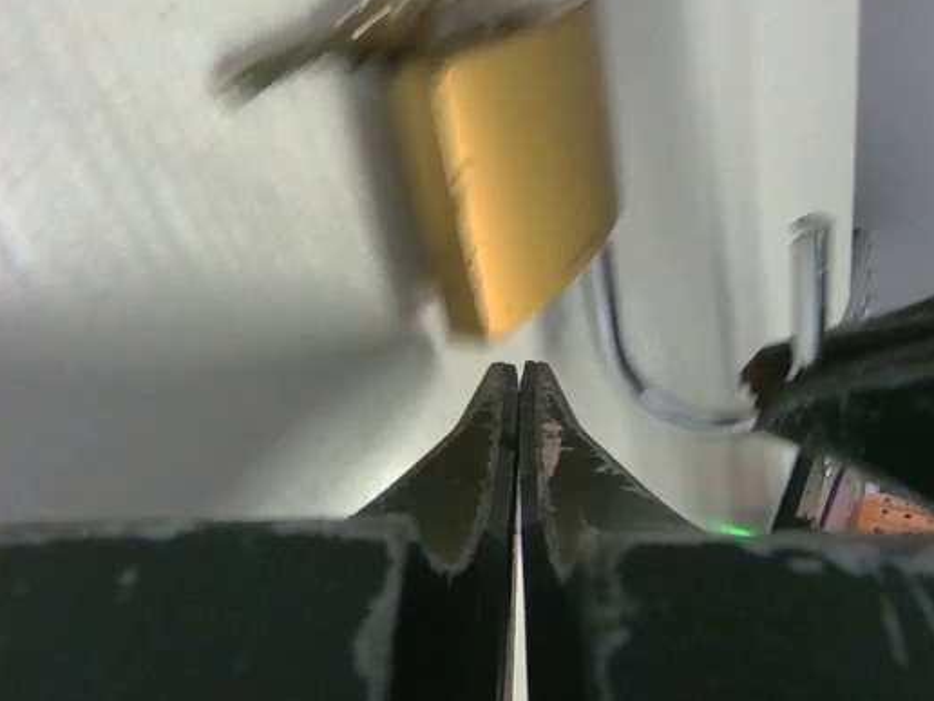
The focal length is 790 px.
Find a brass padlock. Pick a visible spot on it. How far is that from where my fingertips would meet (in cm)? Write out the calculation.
Where the fingertips would meet: at (519, 374), depth ≈ 14.9 cm
Brass padlock: at (498, 96), depth ≈ 12.9 cm
Ahead = object depth - fingertip depth = 12.9 - 14.9 = -2.0 cm
Right of the fingertips ≈ -0.3 cm
Down from the fingertips ≈ -4.8 cm
Distance = √(ahead² + right² + down²) = √((-2.0)² + (-0.3)² + (-4.8)²) = 5.2 cm
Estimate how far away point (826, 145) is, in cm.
46.2
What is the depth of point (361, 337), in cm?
13.4
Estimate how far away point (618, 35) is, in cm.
20.2
